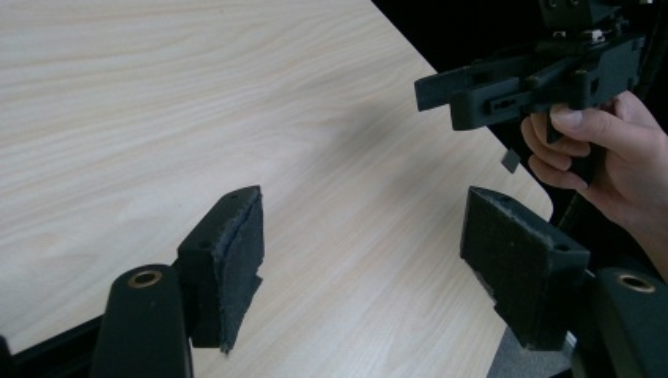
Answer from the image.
- Report the depth value at pixel [40, 196]. I need it in centimetres. Just the number.
= 18.4
- So how far away from us is pixel [249, 85] in this picture in centimetres? Just the number.
= 29.6
- distance camera pixel [219, 271]
I need it in centimetres. Just the number.
= 7.0
- Let me know the depth of pixel [285, 233]. I need it in centimetres. Just the number.
= 24.2
- pixel [326, 326] further than 11 cm from cam
True or false?
= True.
- What's the z-distance of pixel [426, 347] from the camera in centimetres? Just the number.
= 24.9
- Tell me the distance between pixel [426, 347] and pixel [285, 233]. I need it in centimetres. Just the number.
= 13.2
- Distance, pixel [386, 307] to pixel [326, 326] in centimetres? Just the number.
= 5.2
